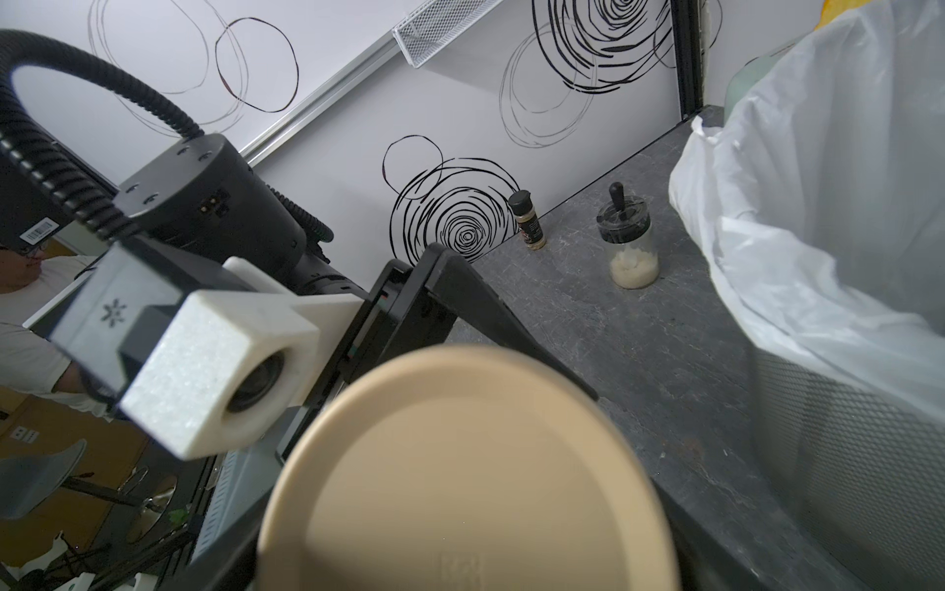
TCP vertical move in camera frame for the round tan lid: Up.
the round tan lid camera distance: 6.3 centimeters.
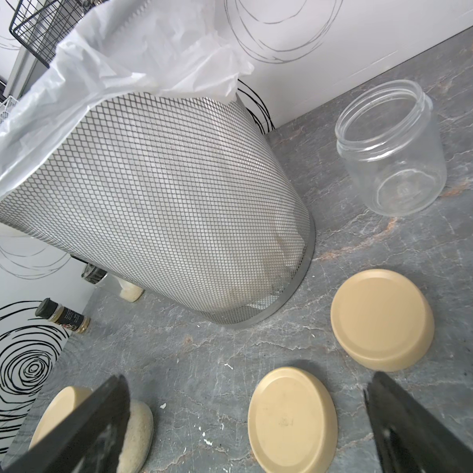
TCP vertical move in camera frame for the jar near <378, 110>: Up.
the jar near <378, 110> camera distance: 26.8 centimeters.
